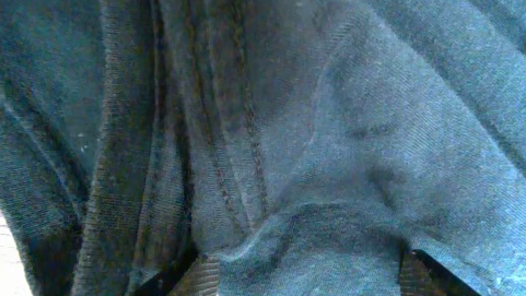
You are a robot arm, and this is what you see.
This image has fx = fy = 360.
In the tool frame, what is the left/right and up/down move toward the fabric at (x=310, y=105) in centimeters?

Right: 0.0 centimeters; up: 4.1 centimeters.

How much reach is still needed along the approach axis to get level with the fabric at (x=310, y=105) in centimeters?

1.2 centimeters.

